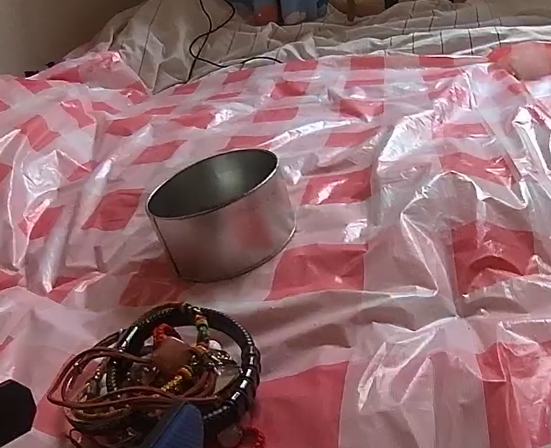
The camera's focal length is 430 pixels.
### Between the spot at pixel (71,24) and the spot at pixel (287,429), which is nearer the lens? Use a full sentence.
Of the spot at pixel (287,429) and the spot at pixel (71,24), the one in front from the camera's view is the spot at pixel (287,429).

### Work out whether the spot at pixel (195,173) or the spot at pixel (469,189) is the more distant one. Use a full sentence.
From the camera's viewpoint, the farther of the spot at pixel (195,173) and the spot at pixel (469,189) is the spot at pixel (195,173).

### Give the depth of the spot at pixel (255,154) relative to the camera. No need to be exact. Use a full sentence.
The camera is separated from the spot at pixel (255,154) by 32 centimetres.

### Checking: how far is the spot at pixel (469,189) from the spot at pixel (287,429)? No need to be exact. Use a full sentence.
The spot at pixel (287,429) lies at a distance from the spot at pixel (469,189) of about 20 centimetres.

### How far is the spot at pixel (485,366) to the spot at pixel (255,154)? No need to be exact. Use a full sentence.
Between the spot at pixel (485,366) and the spot at pixel (255,154), the distance is 23 centimetres.

